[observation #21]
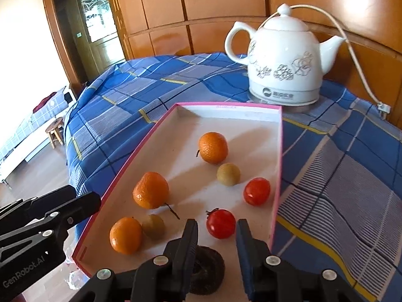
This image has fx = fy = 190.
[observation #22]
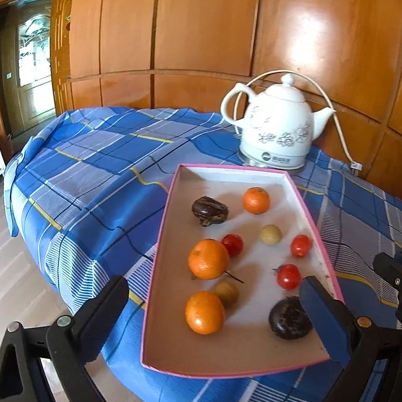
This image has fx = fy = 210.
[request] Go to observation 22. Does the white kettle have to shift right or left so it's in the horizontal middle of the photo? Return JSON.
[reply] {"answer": "left"}
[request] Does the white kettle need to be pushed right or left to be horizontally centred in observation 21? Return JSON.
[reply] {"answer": "left"}
